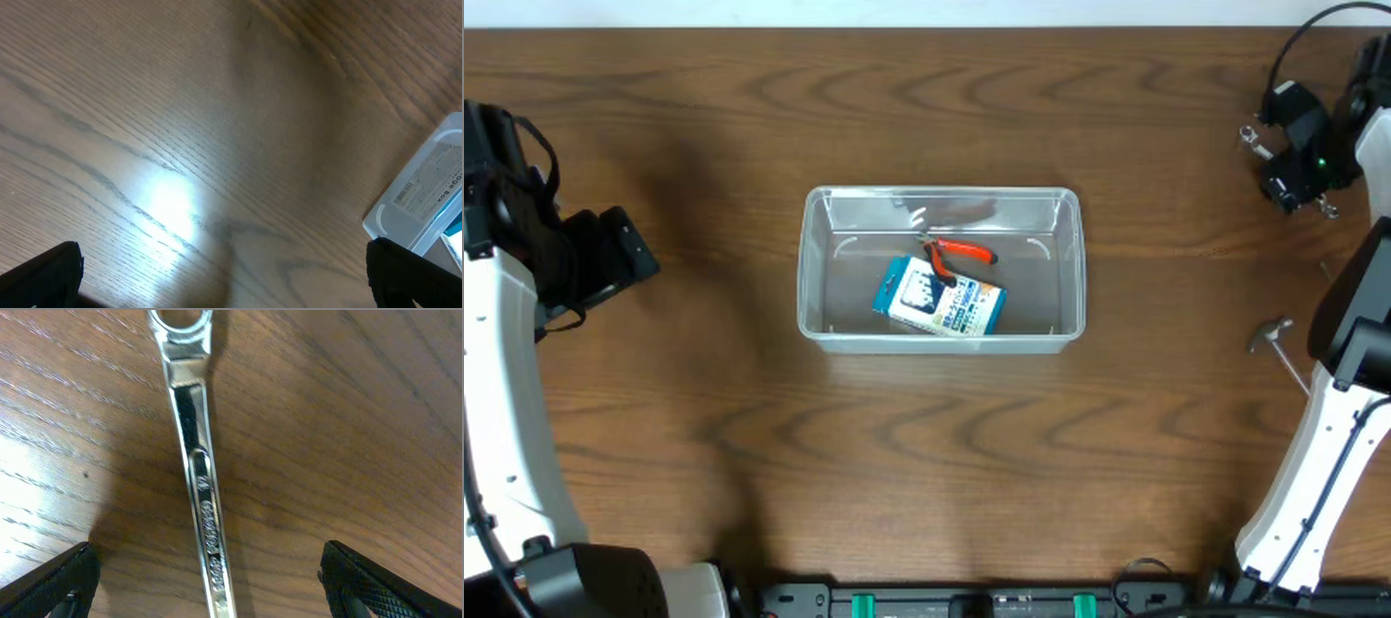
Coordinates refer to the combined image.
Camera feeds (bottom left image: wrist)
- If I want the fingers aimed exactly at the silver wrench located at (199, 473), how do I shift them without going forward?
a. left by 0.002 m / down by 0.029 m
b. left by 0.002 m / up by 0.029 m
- b
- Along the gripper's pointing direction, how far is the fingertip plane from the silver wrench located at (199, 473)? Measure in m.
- 0.013 m
